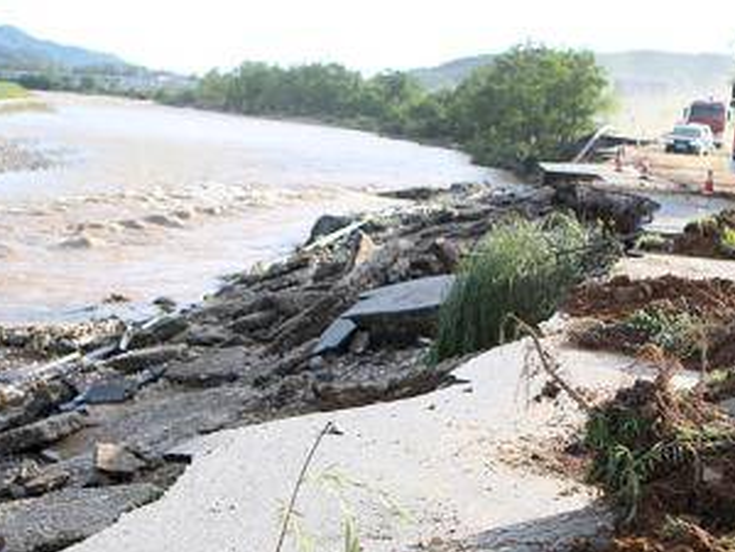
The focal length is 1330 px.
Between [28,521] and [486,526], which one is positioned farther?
[28,521]

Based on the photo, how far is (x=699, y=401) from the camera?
6.47 m

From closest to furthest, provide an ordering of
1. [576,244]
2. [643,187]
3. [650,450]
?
[650,450] < [576,244] < [643,187]

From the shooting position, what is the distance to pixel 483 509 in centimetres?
651

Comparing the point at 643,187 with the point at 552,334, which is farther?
the point at 643,187

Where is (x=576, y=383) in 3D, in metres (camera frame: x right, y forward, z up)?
(1.43, 9.07, -0.74)

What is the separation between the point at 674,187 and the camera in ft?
90.5

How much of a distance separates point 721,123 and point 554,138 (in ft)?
23.3

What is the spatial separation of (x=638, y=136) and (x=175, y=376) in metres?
45.2

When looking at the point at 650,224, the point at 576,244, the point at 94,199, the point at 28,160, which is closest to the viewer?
the point at 576,244

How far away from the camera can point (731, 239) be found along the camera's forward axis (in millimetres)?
16171

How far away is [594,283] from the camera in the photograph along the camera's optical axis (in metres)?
12.5

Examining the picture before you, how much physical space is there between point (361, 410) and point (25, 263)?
16555 mm

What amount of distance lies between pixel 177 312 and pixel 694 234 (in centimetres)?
707

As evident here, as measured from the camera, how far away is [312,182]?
149ft

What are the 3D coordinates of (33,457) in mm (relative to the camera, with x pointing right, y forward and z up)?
(-2629, 10368, -1424)

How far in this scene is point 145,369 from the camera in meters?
14.1

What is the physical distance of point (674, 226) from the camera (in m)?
18.8

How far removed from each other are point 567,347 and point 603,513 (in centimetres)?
476

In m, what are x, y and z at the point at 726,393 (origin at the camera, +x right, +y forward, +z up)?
(2.09, 7.76, -0.69)

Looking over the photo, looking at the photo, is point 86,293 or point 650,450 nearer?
point 650,450

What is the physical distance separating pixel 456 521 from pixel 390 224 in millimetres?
20457

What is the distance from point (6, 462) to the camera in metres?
10.3
